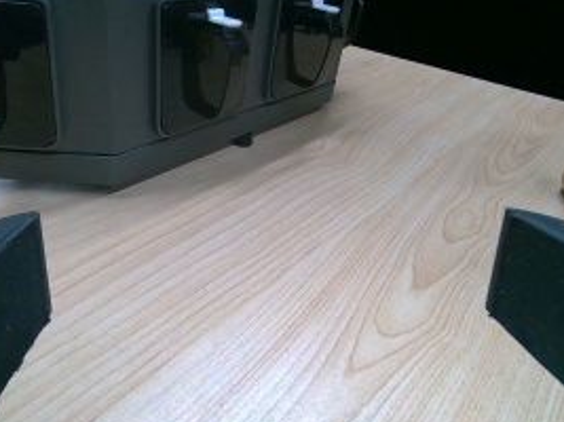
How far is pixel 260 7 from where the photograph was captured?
310mm

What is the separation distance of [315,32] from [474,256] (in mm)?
197

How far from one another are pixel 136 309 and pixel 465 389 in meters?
0.149

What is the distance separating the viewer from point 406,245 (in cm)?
29.4

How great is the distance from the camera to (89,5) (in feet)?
0.719

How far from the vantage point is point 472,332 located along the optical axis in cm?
23.8

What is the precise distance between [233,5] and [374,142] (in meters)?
0.192

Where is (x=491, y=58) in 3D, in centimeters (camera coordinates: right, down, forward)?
(35.0, -26.0, 82.3)

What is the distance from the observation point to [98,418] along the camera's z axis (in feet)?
0.536

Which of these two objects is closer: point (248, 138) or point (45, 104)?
point (45, 104)

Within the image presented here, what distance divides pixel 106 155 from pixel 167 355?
0.445 ft

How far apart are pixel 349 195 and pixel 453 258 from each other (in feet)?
0.267

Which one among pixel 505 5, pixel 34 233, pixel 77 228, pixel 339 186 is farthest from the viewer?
pixel 505 5

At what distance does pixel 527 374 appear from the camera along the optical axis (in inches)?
8.69

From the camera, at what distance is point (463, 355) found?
0.225 m

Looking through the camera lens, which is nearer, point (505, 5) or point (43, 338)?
point (43, 338)

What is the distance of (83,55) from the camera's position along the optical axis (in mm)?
232

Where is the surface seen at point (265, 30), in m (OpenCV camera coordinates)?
(-0.012, -0.128, 0.323)

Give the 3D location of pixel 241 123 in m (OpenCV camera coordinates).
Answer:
(-0.032, -0.069, 0.361)

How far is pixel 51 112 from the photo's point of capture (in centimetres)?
24.4

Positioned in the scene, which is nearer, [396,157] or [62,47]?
[62,47]

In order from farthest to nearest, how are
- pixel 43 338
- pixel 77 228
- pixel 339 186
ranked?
pixel 339 186 > pixel 77 228 > pixel 43 338

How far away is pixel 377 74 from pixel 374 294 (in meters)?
0.442
